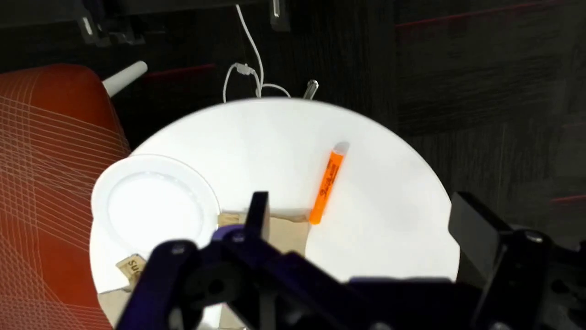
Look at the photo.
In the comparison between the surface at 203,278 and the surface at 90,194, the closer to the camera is the surface at 203,278.
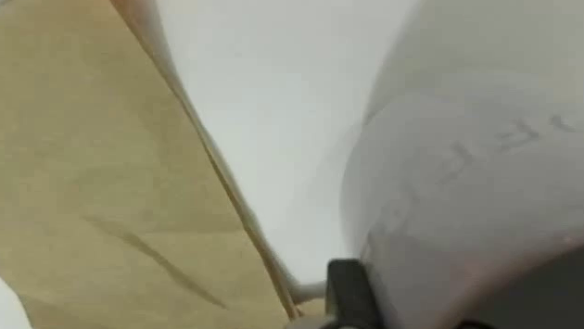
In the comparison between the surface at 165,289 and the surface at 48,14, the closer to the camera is the surface at 48,14.
